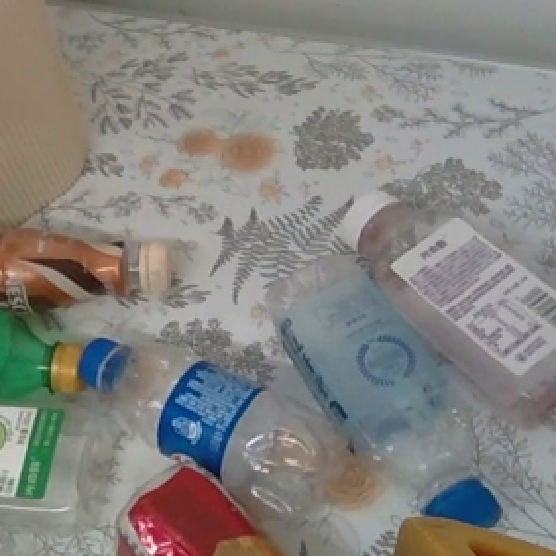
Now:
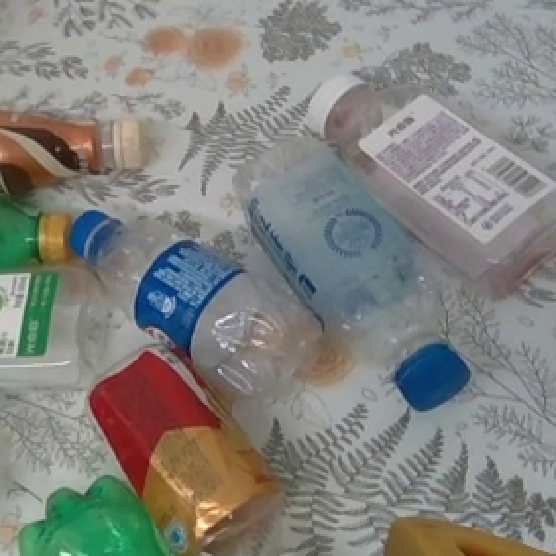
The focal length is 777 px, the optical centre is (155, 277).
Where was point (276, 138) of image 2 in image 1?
[308, 248]
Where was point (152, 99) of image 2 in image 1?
[185, 201]
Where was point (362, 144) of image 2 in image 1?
[395, 266]
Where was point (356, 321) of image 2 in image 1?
[387, 452]
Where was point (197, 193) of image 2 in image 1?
[228, 301]
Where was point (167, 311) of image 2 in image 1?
[194, 437]
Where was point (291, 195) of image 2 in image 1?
[324, 317]
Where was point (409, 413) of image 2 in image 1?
hidden
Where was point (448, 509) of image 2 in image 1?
out of view
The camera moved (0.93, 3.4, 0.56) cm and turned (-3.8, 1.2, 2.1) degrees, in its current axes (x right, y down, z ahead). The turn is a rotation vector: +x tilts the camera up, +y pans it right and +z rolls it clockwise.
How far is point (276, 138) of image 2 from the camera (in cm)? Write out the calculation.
Match in image 1: (308, 248)
Lens distortion: small
Without the rotation = (308, 248) rotated by (3.8, -1.2, -2.1) degrees = (290, 191)
Disparity in y = 191 − 138 = 53 px
Pixels from centre = 191 − 277 = -86 px
Depth = (focal length × move down − pixels from centre × move ahead) ÷ disparity = (777 × 3.4 − (-86) × 0.56) ÷ 53 = (2641.8 − (-48.16)) ÷ 53 = 2689.96 ÷ 53 = 50.8 cm
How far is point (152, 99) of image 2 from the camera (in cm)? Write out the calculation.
Match in image 1: (185, 201)
Lens distortion: small
Without the rotation = (185, 201) rotated by (3.8, -1.2, -2.1) degrees = (165, 148)
Disparity in y = 148 − 99 = 49 px
Pixels from centre = 148 − 277 = -129 px
Depth = (focal length × move down − pixels from centre × move ahead) ÷ disparity = (777 × 3.4 − (-129) × 0.56) ÷ 49 = (2641.8 − (-72.24)) ÷ 49 = 2714.04 ÷ 49 = 55.4 cm
